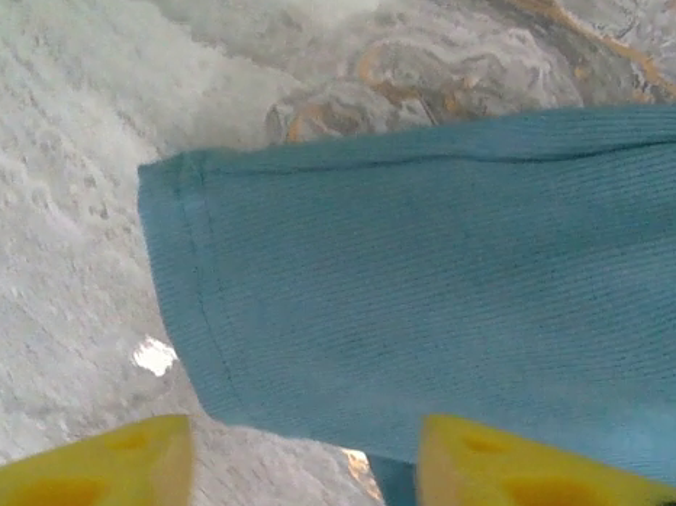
Can you estimate how far the spot at [630, 163] is from the point at [180, 283] in meters?
It comes to 0.117 m.

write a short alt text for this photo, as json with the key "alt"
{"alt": "ribbed teal fabric lying on a grey marbled surface, with two yellow gripper fingers at the bottom edge"}

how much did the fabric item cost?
i can't tell its price from a photo.

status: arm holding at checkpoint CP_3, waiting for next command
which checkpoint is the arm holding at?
the arm is holding at checkpoint CP_3.

Which is further off, the spot at [263, 467] or the spot at [641, 180]?
The spot at [263, 467] is more distant.

Camera distance of the point at [180, 283] in meters?
That's 0.153 m.

From the camera, how far is the spot at [488, 123] in meters?
It's about 0.145 m away.

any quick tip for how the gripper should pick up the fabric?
pinch a fold and lift gently

